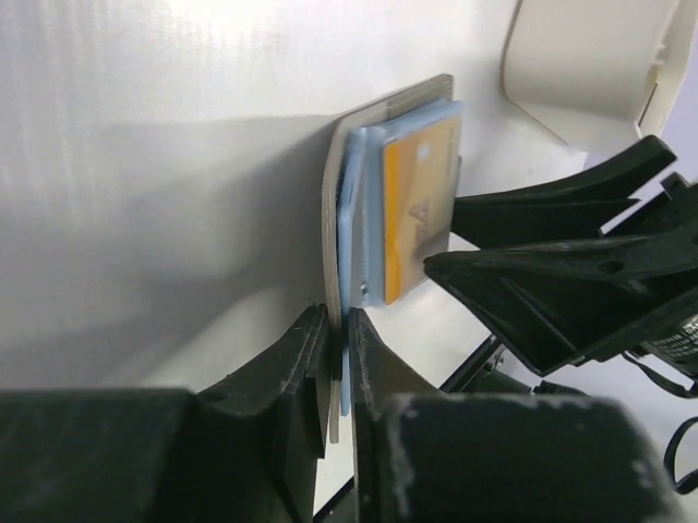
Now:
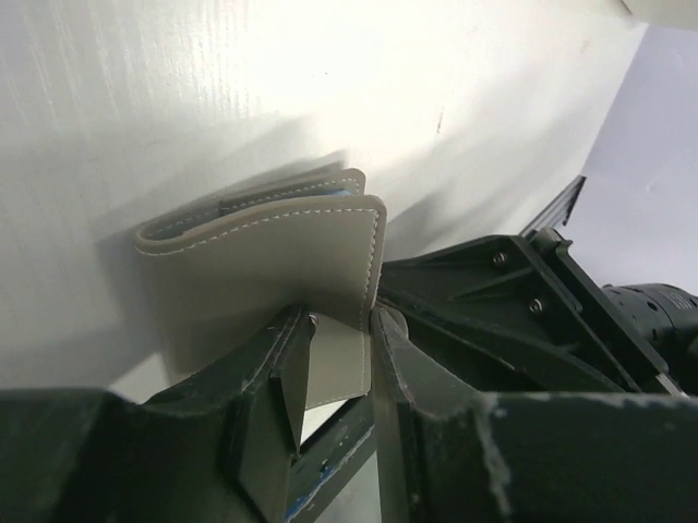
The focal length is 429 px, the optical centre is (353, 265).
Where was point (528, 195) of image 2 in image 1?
hidden
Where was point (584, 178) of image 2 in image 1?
hidden
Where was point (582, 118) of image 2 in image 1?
hidden
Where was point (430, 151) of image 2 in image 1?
hidden
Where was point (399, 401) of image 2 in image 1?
on the gripper
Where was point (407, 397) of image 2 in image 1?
on the gripper
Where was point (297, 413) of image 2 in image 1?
on the gripper
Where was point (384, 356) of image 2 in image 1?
on the gripper
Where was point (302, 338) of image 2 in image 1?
on the gripper
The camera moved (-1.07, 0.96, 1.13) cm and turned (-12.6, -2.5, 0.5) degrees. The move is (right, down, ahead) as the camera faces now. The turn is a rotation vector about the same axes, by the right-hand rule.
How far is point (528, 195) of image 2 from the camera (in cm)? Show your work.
Same point in image 1: hidden, so can't triangulate
Estimated depth ≈ 44.9 cm
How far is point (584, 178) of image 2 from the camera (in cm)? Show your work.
Same point in image 1: hidden, so can't triangulate
Estimated depth ≈ 70.8 cm
